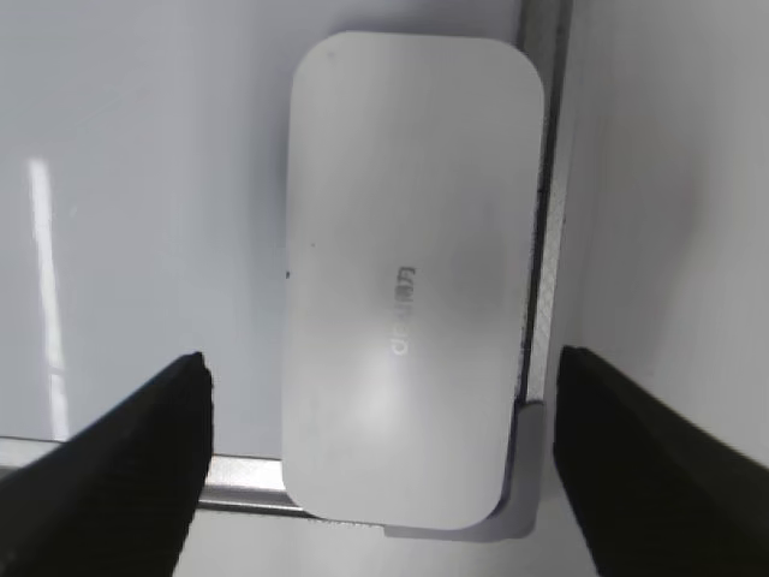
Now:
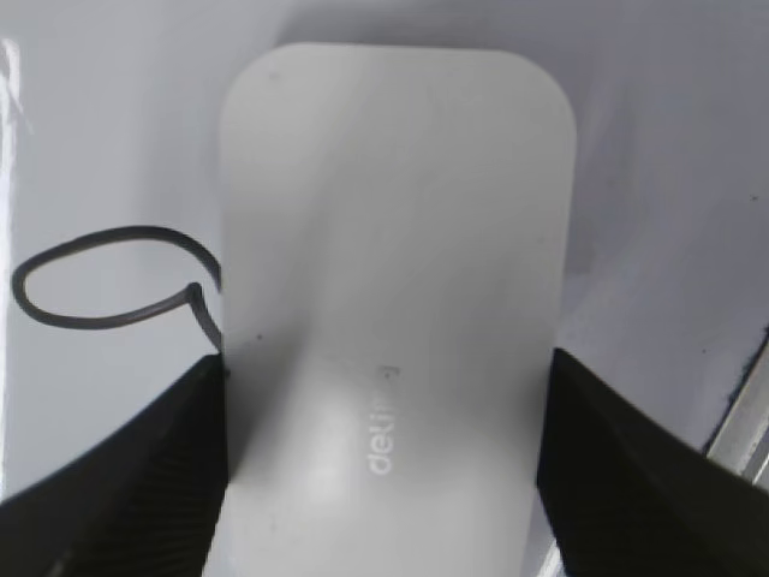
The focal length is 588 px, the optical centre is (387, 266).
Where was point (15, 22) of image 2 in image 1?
out of view
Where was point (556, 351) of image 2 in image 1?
on the gripper
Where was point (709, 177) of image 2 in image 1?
out of view
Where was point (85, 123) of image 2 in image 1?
out of view
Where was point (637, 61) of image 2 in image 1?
out of view
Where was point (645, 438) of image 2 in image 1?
on the gripper
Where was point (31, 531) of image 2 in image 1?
on the gripper
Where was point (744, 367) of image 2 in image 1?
out of view
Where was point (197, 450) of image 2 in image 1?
on the gripper
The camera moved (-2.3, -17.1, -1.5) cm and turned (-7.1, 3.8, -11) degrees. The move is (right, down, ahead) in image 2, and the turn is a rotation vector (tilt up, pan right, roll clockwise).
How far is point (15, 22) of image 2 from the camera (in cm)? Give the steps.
Same point in image 1: out of view, so can't triangulate
Depth ≈ 13.7 cm
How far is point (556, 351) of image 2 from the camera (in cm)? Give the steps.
Same point in image 1: it moves with the camera, so can't triangulate
Depth ≈ 11.5 cm
